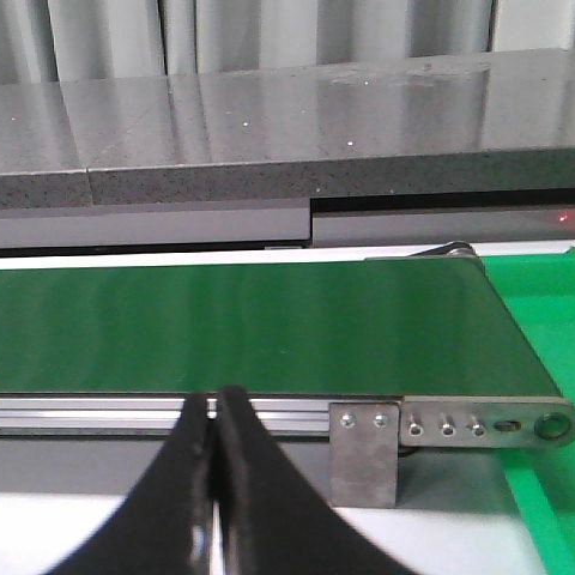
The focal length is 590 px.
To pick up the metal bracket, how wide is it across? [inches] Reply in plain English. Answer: Around 1.3 inches, I'd say.
